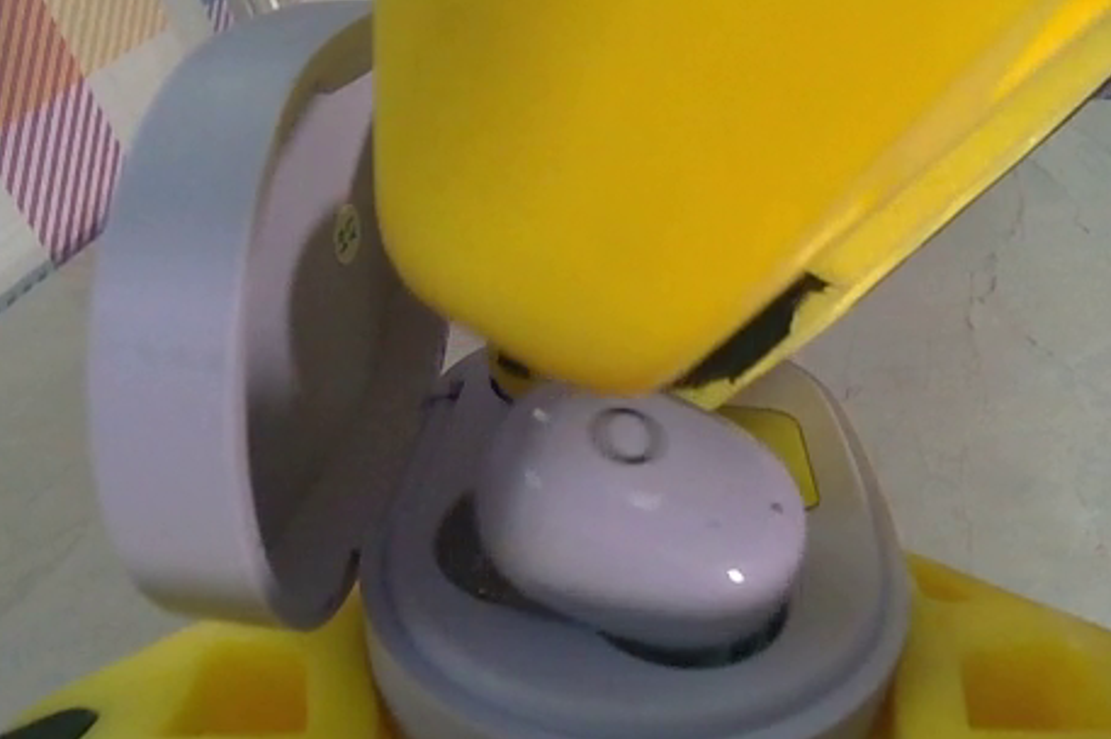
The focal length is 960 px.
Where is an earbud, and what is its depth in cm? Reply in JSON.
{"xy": [635, 516], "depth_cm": 5.5}
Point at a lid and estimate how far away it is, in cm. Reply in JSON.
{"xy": [198, 297], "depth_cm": 4.6}
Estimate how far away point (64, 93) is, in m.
0.61
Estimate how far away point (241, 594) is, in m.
0.05
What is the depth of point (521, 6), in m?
0.04
